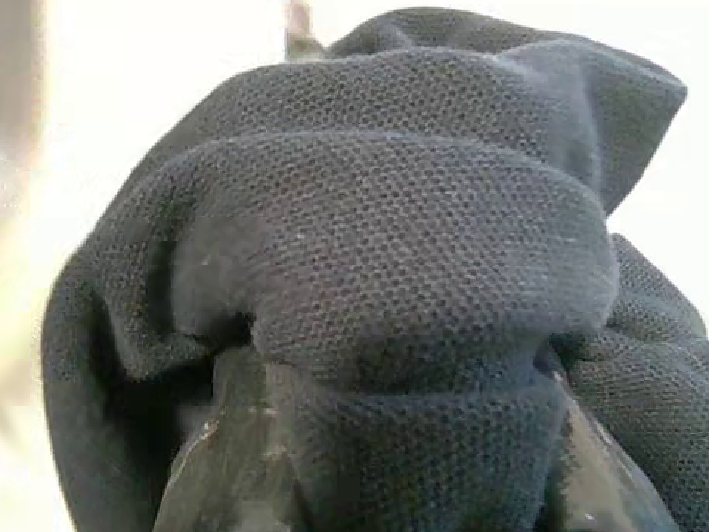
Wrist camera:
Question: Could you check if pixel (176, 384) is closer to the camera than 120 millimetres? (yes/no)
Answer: Yes

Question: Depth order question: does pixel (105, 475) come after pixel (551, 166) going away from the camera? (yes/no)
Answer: Yes

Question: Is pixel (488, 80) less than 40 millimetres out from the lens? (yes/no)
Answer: No

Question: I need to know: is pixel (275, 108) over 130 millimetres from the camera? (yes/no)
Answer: No

